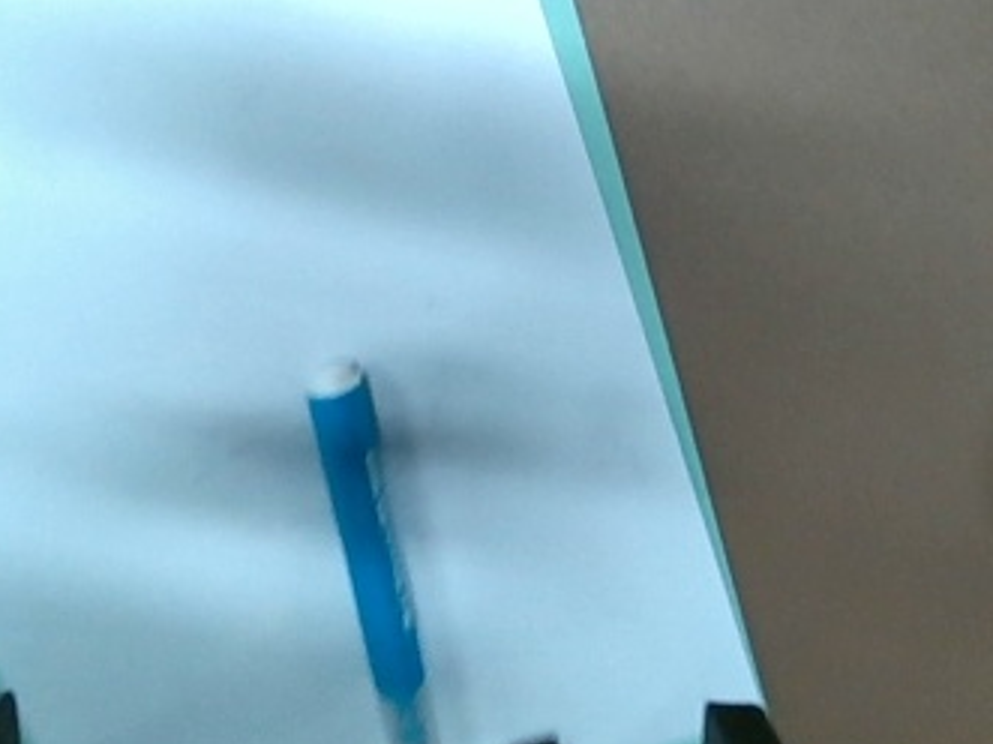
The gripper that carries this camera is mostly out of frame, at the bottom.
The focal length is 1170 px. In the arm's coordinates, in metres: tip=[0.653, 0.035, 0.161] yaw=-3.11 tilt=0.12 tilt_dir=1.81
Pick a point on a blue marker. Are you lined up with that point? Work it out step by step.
Blue marker: pixel (370, 559)
Spot straight below the gripper: (387, 389)
Gap right in the image ~ -0.005 m
Gap up in the image ~ -0.046 m
Image right, in the arm's axes = (cos(yaw), sin(yaw)) = (cos(-3.11), sin(-3.11)) = (-1.000, -0.032)
Image up, in the arm's axes = (-sin(yaw), cos(yaw)) = (0.032, -1.000)
Move = gap right * image right + gap up * image up = -0.005 * (-1.000, -0.032) + (-0.046) * (0.032, -1.000) = (0.004, 0.046) m
New position = tip + move = (0.653, 0.035) + (0.004, 0.046) = (0.657, 0.081) m
Distance to move = sqrt(0.004**2 + 0.046**2) = 0.046 m
Lined up (within 0.02 m)? 0.046 >= 0.02, so no
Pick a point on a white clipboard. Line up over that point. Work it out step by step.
White clipboard: pixel (82, 184)
Spot straight below the gripper: (387, 389)
Gap right in the image ~ -0.078 m
Gap up in the image ~ 0.058 m
Image right, in the arm's axes = (cos(yaw), sin(yaw)) = (cos(-3.11), sin(-3.11)) = (-1.000, -0.032)
Image up, in the arm's axes = (-sin(yaw), cos(yaw)) = (0.032, -1.000)
Move = gap right * image right + gap up * image up = -0.078 * (-1.000, -0.032) + 0.058 * (0.032, -1.000) = (0.080, -0.056) m
New position = tip + move = (0.653, 0.035) + (0.080, -0.056) = (0.733, -0.021) m
Distance to move = sqrt(0.080**2 + (-0.056)**2) = 0.098 m
Lined up already (within 0.02 m)? 0.098 >= 0.02, so no
